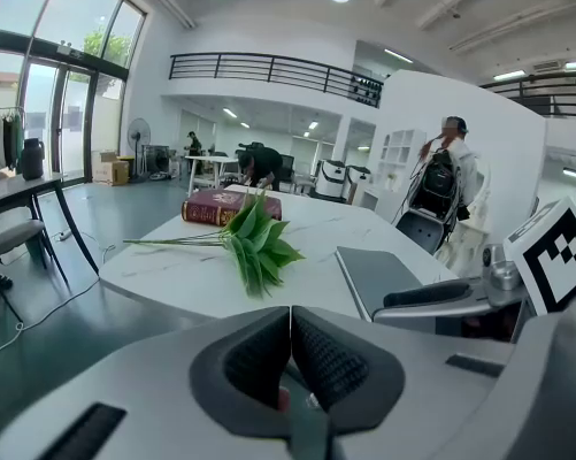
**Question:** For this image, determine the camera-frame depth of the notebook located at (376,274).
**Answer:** roughly 0.29 m

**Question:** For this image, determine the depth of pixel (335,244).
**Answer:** roughly 0.40 m

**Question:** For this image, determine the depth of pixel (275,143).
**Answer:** roughly 6.47 m

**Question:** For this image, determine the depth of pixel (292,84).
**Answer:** roughly 3.60 m

